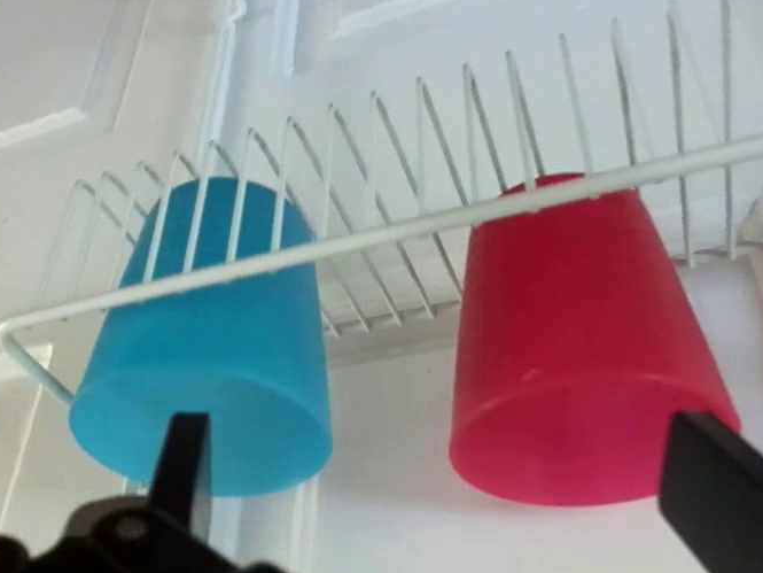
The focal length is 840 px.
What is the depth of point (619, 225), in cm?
25.1
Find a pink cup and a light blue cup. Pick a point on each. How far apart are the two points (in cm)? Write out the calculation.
Pink cup: pixel (583, 325), depth ≈ 22.5 cm
Light blue cup: pixel (222, 349), depth ≈ 23.1 cm
Gap across the image ≈ 9.7 cm
Depth gap = 23.1 − 22.5 = 0.6 cm
Total distance = √(gap across the image² + depth gap²) = √(9.7² + 0.6²) = 9.7 cm
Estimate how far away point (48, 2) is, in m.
0.718
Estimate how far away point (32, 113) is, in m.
0.611
